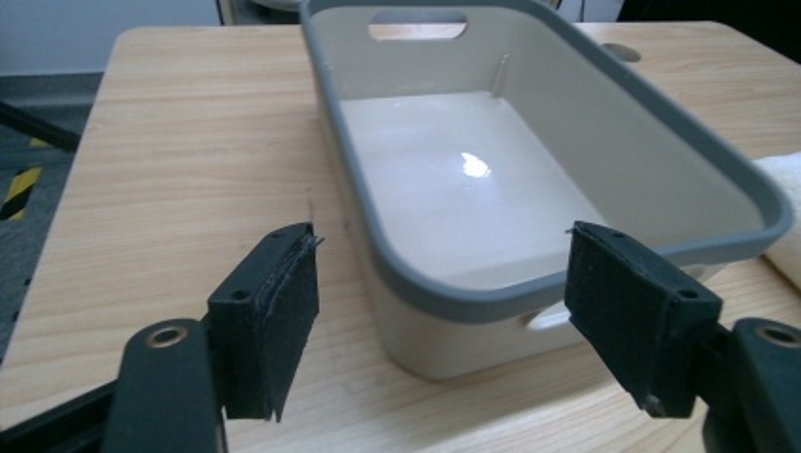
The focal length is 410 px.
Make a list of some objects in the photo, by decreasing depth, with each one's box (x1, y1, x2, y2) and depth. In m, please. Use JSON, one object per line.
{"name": "white plastic bin", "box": [302, 0, 792, 379], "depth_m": 0.338}
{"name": "white cloth", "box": [754, 153, 801, 289], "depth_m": 0.258}

